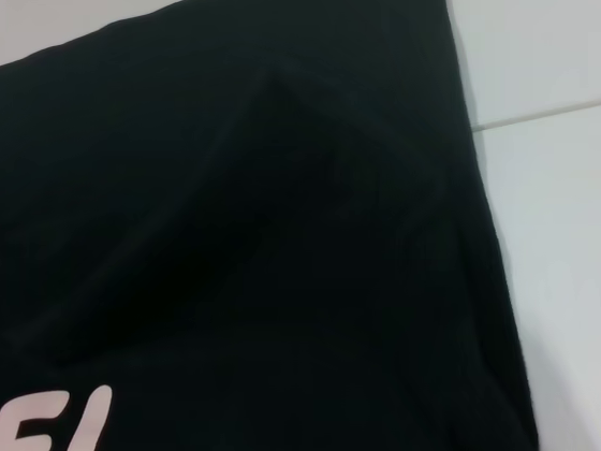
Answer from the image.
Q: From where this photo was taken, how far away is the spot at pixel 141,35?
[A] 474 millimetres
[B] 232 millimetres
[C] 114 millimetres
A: [A]
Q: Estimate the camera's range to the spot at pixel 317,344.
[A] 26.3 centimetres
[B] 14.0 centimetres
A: [A]
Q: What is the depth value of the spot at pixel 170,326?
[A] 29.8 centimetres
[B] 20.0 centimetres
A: [A]
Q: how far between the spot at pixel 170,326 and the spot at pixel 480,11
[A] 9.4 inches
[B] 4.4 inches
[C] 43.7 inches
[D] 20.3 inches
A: [A]
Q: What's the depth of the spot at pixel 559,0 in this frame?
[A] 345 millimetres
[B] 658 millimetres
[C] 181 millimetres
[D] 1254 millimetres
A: [A]
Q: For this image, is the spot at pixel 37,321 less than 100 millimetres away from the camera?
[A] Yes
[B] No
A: [B]
